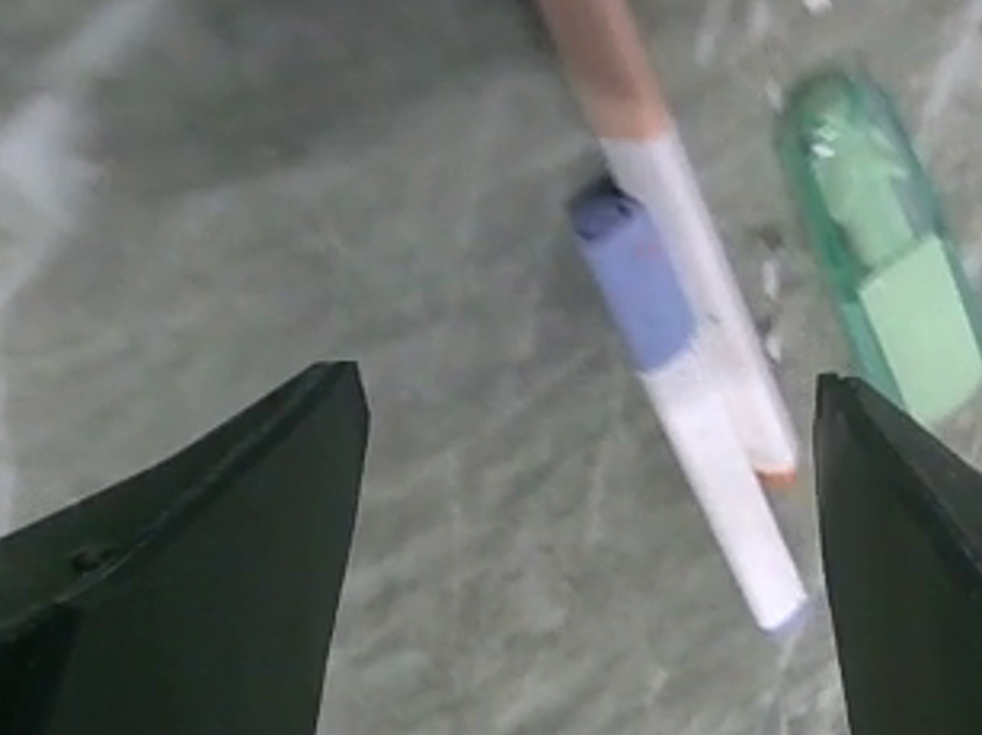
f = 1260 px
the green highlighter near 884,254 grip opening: 2.5 cm.
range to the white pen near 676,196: 20.3 cm.
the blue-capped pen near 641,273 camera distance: 20.6 cm.
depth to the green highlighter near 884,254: 22.9 cm.
